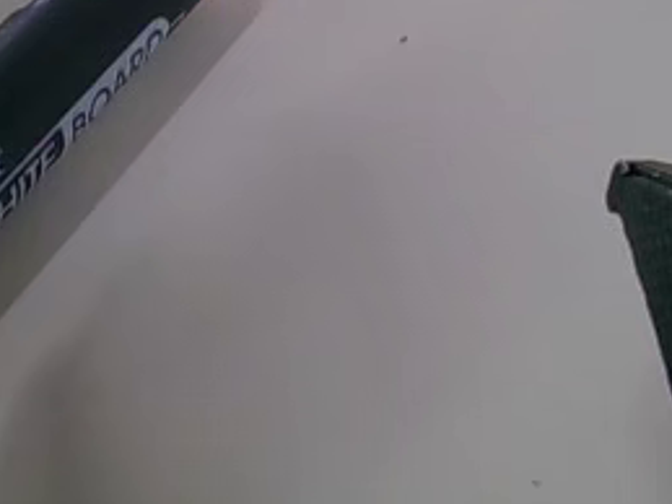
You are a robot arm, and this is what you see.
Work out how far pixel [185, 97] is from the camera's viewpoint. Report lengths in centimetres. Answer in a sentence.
The distance between the lens and pixel [185, 97] is 15 cm.
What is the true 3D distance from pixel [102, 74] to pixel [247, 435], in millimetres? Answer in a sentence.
Pixel [102, 74] and pixel [247, 435] sit about 50 mm from each other.
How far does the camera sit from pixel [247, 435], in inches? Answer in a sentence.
The depth of pixel [247, 435] is 5 in.
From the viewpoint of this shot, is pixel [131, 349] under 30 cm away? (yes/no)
Yes.
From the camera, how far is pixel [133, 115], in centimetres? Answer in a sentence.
Pixel [133, 115] has a depth from the camera of 14 cm.
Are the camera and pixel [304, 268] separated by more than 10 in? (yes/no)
No.
